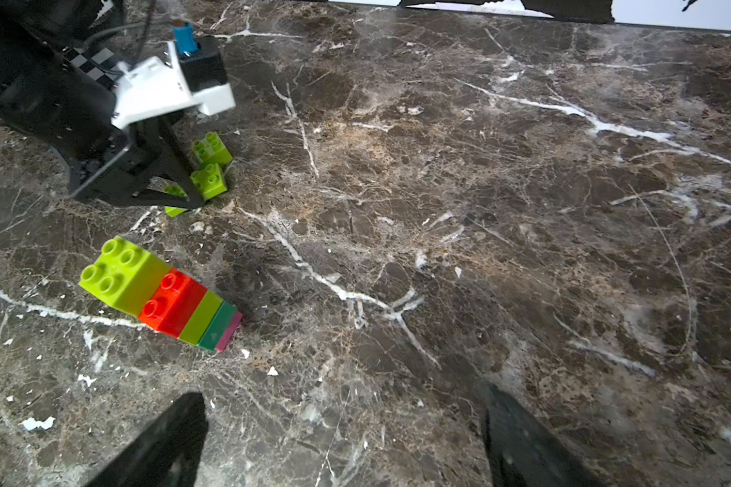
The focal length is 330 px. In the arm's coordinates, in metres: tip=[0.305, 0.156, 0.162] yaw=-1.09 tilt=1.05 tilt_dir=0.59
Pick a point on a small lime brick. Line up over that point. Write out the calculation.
Small lime brick: at (124, 276)
Where the gripper would land: (382, 429)
Gap right in the picture ≈ -0.128 m
Gap up in the picture ≈ 0.062 m
Picture right, in the arm's axes = (cos(yaw), sin(yaw)) = (cos(-1.09), sin(-1.09)) = (0.462, -0.887)
Picture up, in the arm's axes = (-sin(yaw), cos(yaw)) = (0.887, 0.462)
Move = gap right × picture right + gap up × picture up = -0.128 × (0.462, -0.887) + 0.062 × (0.887, 0.462) = (-0.004, 0.142) m
Target = tip + move = (0.305, 0.156) + (-0.004, 0.142) = (0.301, 0.298) m
Distance to move = √((-0.004)² + 0.142²) = 0.142 m
Lined up before the move (within 0.02 m)? 0.142 ≥ 0.02, so no
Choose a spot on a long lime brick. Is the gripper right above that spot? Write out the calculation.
Long lime brick: at (211, 302)
Where the gripper would land: (382, 429)
Gap right in the picture ≈ -0.106 m
Gap up in the picture ≈ 0.065 m
Picture right, in the arm's axes = (cos(yaw), sin(yaw)) = (cos(-1.09), sin(-1.09)) = (0.462, -0.887)
Picture up, in the arm's axes = (-sin(yaw), cos(yaw)) = (0.887, 0.462)
Move = gap right × picture right + gap up × picture up = -0.106 × (0.462, -0.887) + 0.065 × (0.887, 0.462) = (0.009, 0.124) m
Target = tip + move = (0.305, 0.156) + (0.009, 0.124) = (0.314, 0.280) m
Distance to move = √(0.009² + 0.124²) = 0.124 m
Lined up (within 0.02 m)? 0.124 ≥ 0.02, so no
